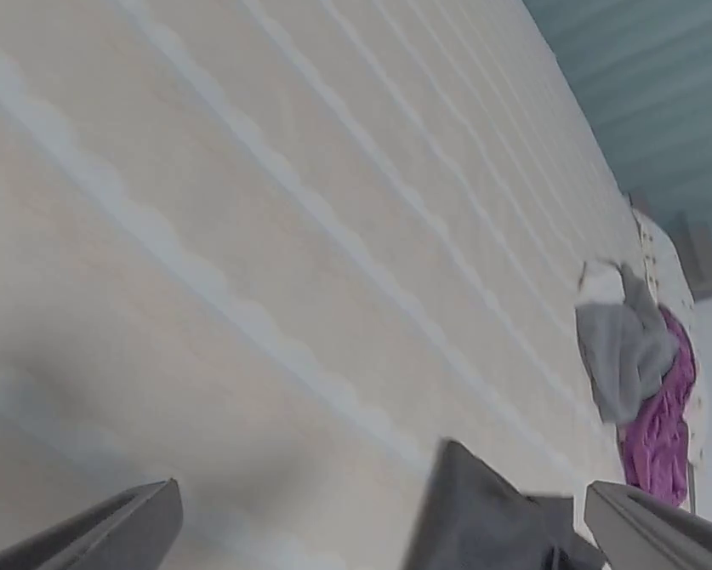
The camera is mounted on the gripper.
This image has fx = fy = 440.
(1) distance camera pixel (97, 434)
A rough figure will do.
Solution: 13 centimetres
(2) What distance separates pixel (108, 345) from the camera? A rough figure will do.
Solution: 14 centimetres
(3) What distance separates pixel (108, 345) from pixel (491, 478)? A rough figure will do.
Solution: 24 centimetres
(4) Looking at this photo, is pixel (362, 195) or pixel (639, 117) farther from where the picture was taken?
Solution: pixel (639, 117)
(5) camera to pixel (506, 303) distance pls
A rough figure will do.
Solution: 38 centimetres
